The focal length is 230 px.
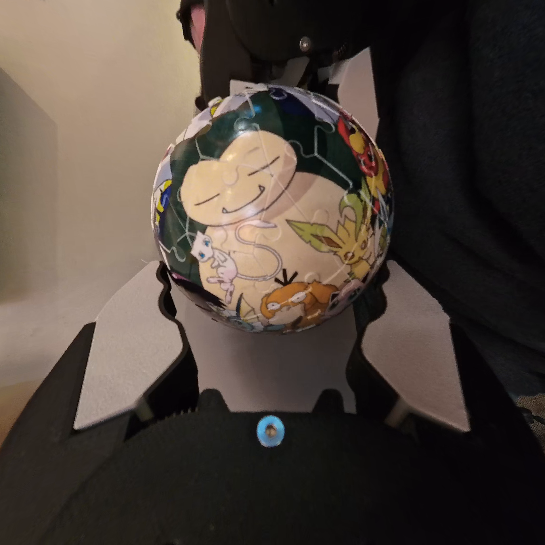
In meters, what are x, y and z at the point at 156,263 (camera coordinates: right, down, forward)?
(-0.057, -0.005, 0.112)

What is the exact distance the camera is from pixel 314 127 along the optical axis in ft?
0.26

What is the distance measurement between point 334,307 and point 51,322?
0.21 m

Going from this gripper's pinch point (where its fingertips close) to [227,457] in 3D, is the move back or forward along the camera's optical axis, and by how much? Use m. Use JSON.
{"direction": "back", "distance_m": 0.098}

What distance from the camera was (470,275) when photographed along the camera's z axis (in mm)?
162

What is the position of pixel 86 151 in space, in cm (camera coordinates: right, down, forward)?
(-15.0, -9.7, 18.4)

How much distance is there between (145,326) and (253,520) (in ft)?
0.20

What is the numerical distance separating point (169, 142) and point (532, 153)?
0.24m

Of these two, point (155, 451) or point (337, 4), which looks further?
point (337, 4)

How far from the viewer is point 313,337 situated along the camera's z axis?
0.21 meters

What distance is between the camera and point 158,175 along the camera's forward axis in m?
0.10

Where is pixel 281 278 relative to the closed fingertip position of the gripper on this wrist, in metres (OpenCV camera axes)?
(0.003, 0.013, -0.059)

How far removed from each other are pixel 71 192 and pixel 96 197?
0.058ft

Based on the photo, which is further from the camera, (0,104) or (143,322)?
(0,104)

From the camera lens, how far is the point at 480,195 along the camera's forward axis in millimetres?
136

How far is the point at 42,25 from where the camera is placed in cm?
18.3

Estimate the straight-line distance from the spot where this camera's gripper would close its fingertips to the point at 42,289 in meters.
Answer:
0.18

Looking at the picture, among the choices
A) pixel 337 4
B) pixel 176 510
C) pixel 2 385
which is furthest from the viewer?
pixel 2 385

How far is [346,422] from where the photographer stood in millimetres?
50

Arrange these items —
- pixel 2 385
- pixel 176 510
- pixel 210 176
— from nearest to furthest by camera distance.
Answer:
1. pixel 176 510
2. pixel 210 176
3. pixel 2 385

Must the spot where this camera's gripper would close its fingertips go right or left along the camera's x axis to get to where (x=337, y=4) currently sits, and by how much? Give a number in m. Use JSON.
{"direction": "right", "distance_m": 0.031}

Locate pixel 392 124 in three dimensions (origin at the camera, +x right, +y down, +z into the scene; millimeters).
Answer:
(88, -108, 168)

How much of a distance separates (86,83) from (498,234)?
319mm

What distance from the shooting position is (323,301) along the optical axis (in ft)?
0.31

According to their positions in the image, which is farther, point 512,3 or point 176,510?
point 512,3

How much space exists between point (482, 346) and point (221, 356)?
0.23 meters

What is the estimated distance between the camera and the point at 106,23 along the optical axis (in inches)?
7.59
